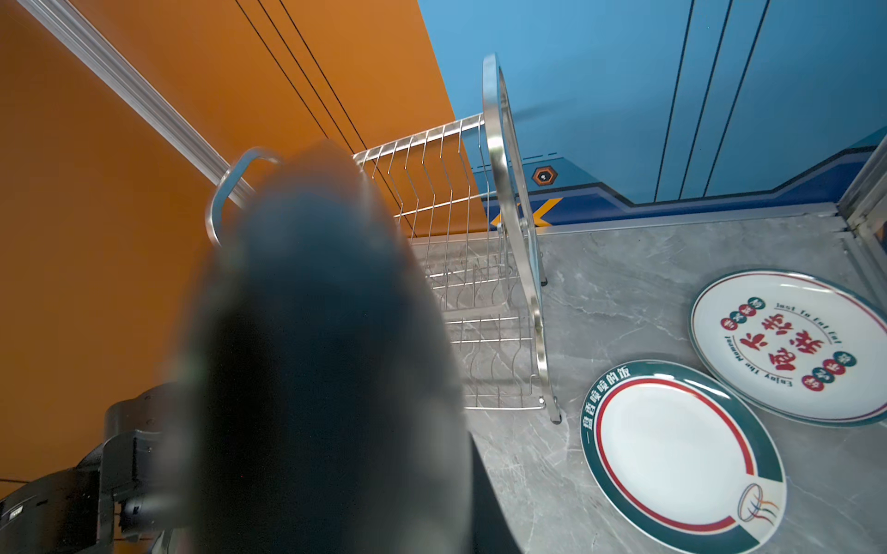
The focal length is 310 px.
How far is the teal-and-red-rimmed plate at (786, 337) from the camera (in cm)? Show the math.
True size ≈ 19.1 cm
Edge pixels: (782, 415), (799, 273)
Apparent size = √((799 - 782)² + (415 - 273)²) = 143 px
Depth = focal length · true size / apparent size = 310 · 19.1 / 143 = 41.4 cm
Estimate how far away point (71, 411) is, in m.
0.551
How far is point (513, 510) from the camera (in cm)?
42.3
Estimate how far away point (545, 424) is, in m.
0.466
